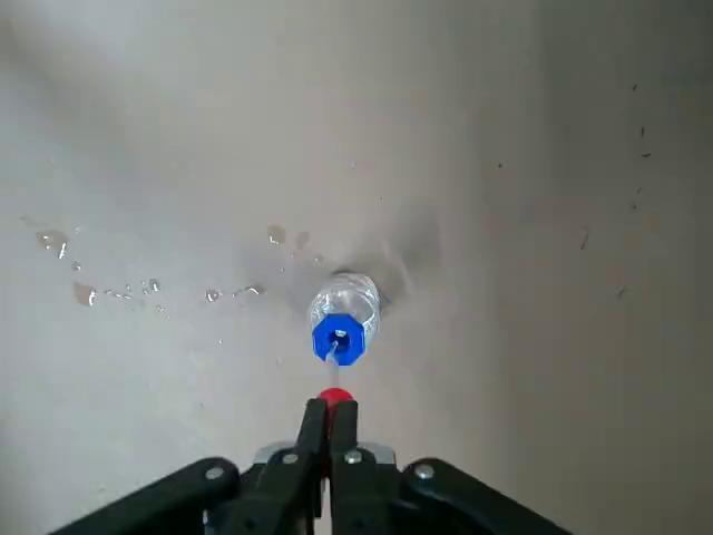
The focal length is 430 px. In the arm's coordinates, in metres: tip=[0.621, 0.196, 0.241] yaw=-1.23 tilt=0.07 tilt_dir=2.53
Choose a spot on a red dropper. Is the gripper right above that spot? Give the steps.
Red dropper: at (332, 395)
Where the gripper would land: (358, 316)
Error right in the image ~ 0.000 m
Error up in the image ~ 0.011 m (measured in the arm's xy plane; from this camera angle, the point appears below the landing spot)
Image right, in the arm's axes = (cos(yaw), sin(yaw)) = (cos(-1.23), sin(-1.23)) = (0.334, -0.942)
Image up, in the arm's axes = (-sin(yaw), cos(yaw)) = (0.942, 0.334)
Move = error right * image right + error up * image up = 0.000 * (0.334, -0.942) + 0.011 * (0.942, 0.334) = (0.010, 0.004) m
New position = tip + move = (0.621, 0.196) + (0.010, 0.004) = (0.631, 0.200) m
Length of the move = sqrt(0.010**2 + 0.004**2) = 0.011 m
Lined up (within 0.02 m)? 0.011 < 0.02, so yes
